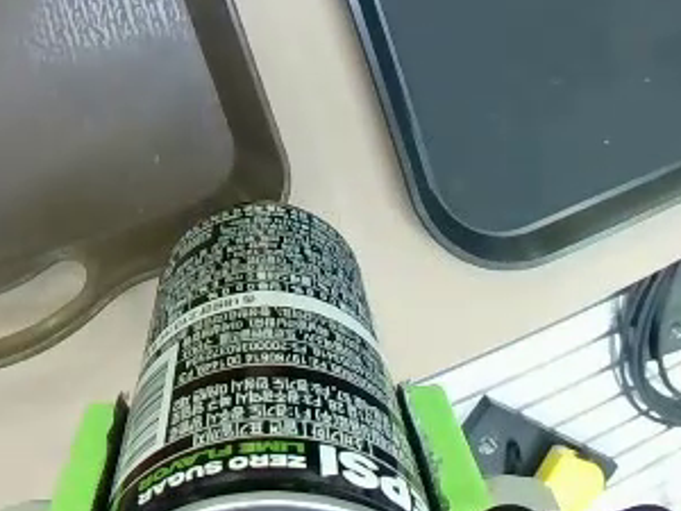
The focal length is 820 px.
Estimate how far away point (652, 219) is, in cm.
41.0
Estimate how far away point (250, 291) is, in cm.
14.2
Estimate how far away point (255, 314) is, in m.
0.134
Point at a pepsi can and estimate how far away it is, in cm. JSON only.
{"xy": [257, 380], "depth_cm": 11.7}
